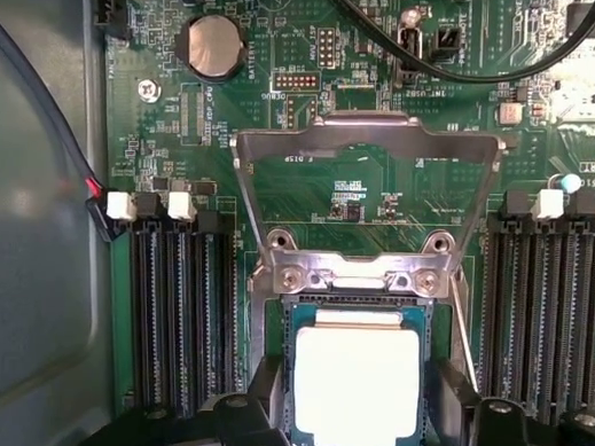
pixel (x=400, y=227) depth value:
15.6 centimeters.
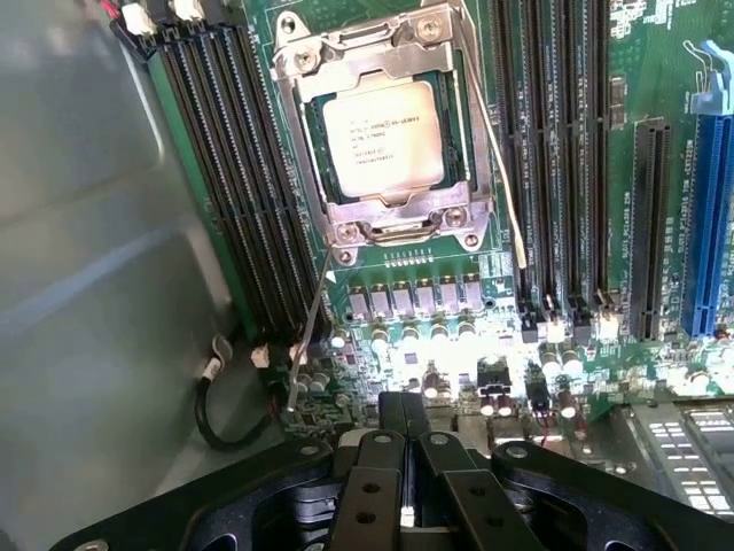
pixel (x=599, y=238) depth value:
18.1 centimeters.
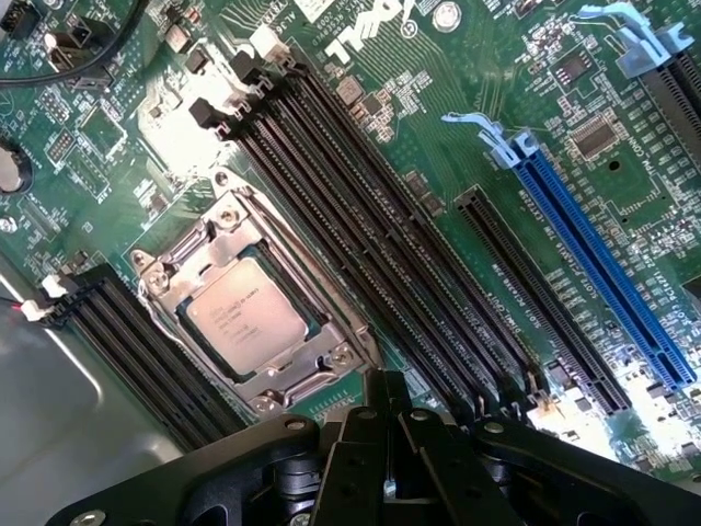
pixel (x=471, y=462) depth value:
8.5 centimeters.
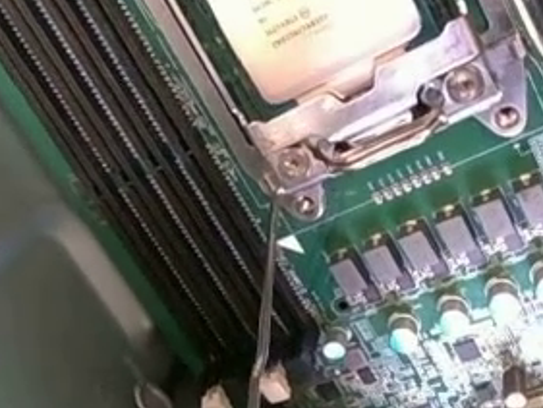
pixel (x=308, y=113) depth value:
18.7 centimeters.
